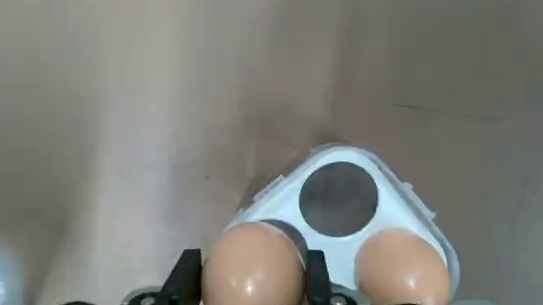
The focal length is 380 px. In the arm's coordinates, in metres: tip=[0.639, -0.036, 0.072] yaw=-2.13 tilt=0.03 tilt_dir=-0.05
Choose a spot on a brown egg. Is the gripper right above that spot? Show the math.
Brown egg: pixel (252, 285)
Spot straight below the gripper: (255, 271)
Offset right in the image: about 0.002 m
Offset up in the image: about 0.006 m (measured in the arm's xy plane; from this camera angle, the point appears below the landing spot)
Image right, in the arm's axes = (cos(yaw), sin(yaw)) = (cos(-2.13), sin(-2.13)) = (-0.531, -0.848)
Image up, in the arm's axes = (-sin(yaw), cos(yaw)) = (0.848, -0.531)
Move = offset right * image right + offset up * image up = 0.002 * (-0.531, -0.848) + 0.006 * (0.848, -0.531) = (0.004, -0.005) m
New position = tip + move = (0.639, -0.036) + (0.004, -0.005) = (0.643, -0.041) m
Distance to move = sqrt(0.004^2 + (-0.005)^2) = 0.006 m
Lined up (within 0.02 m)? 0.006 < 0.02, so yes
